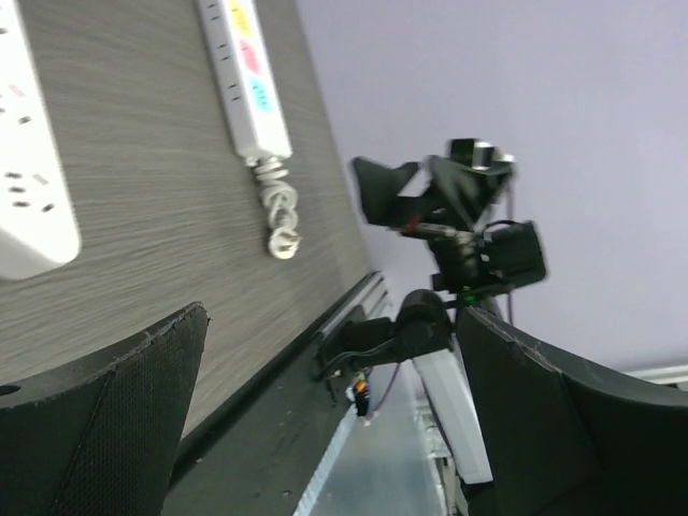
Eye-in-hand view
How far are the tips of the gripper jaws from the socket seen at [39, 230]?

about 13.9 cm

